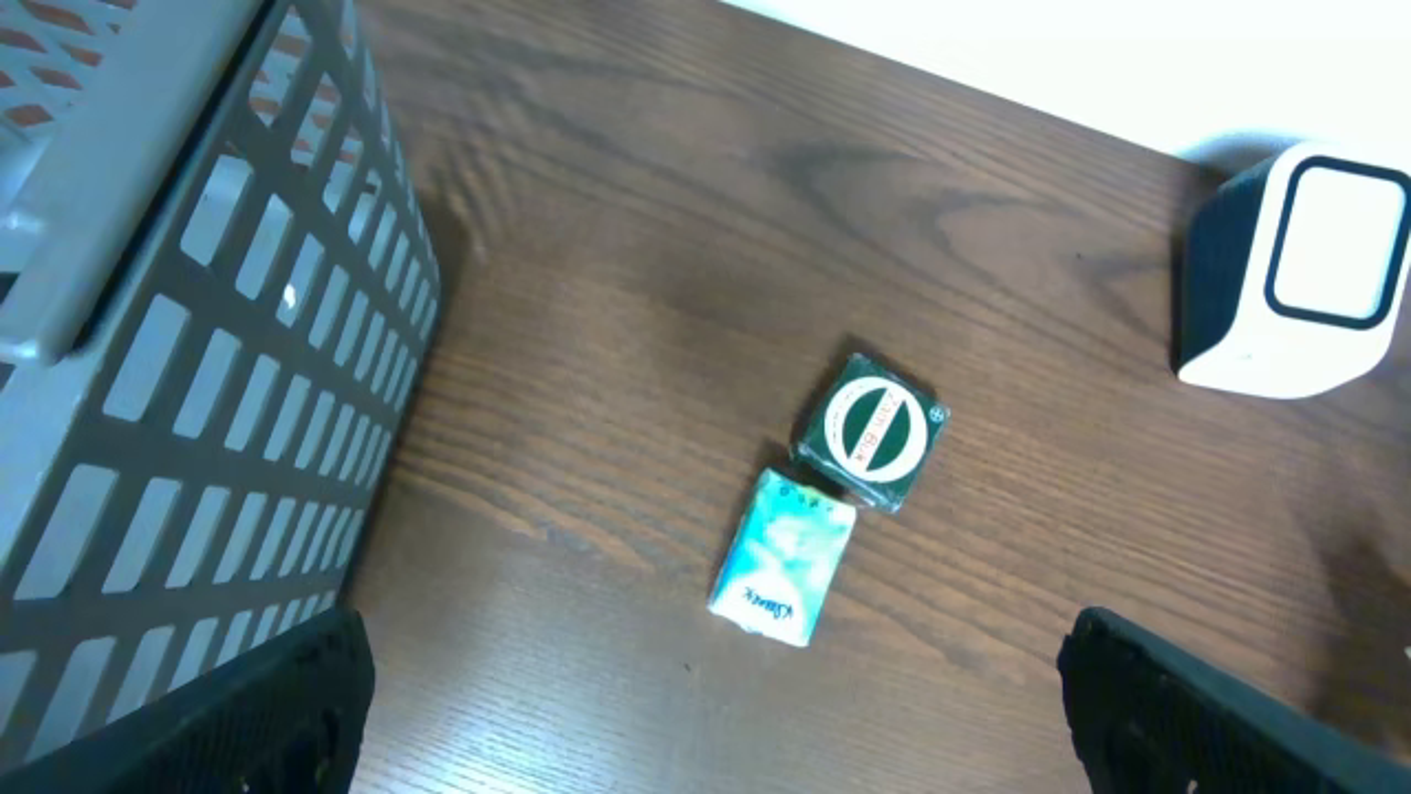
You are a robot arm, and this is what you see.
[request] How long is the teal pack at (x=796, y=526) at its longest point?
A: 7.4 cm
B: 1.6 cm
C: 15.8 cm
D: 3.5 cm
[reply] A: 7.4 cm
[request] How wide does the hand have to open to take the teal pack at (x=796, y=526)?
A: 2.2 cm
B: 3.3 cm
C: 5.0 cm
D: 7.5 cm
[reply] C: 5.0 cm
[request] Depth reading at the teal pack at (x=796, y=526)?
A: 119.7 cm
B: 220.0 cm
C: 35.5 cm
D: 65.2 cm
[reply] C: 35.5 cm
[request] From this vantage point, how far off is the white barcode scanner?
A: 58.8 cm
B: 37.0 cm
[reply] B: 37.0 cm
